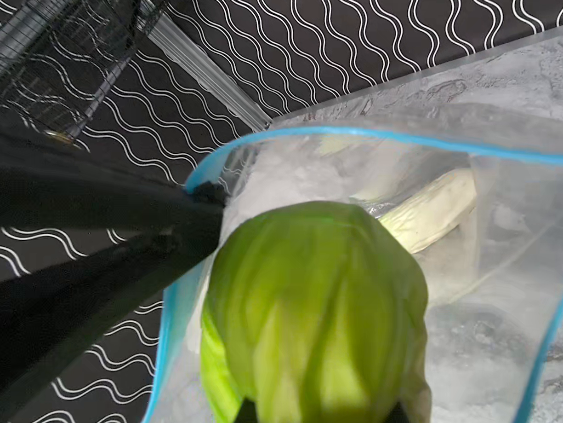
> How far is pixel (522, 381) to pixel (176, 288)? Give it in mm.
268 mm
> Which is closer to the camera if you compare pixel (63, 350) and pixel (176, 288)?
pixel (63, 350)
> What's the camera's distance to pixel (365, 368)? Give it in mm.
65 mm
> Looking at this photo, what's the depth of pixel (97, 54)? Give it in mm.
532 mm
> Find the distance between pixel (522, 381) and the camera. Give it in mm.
227 mm
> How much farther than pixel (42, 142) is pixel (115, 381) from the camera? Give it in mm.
486 mm
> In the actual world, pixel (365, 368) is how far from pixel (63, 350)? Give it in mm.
66 mm
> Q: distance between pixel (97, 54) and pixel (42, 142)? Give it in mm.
577 mm
